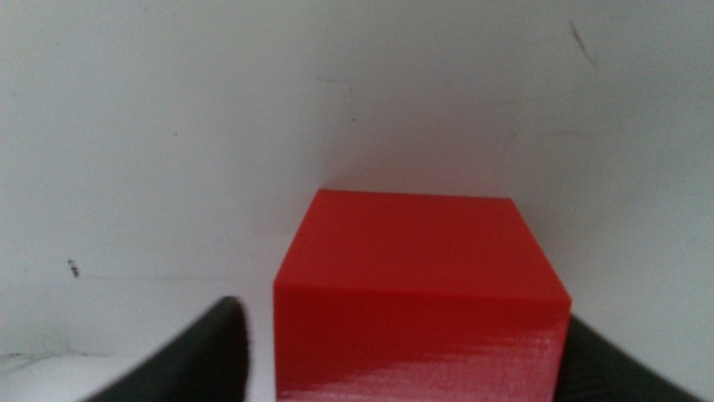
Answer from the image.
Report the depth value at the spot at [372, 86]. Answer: ~12.0cm
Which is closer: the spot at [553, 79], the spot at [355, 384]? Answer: the spot at [355, 384]
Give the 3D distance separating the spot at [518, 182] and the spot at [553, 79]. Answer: ~2.5cm
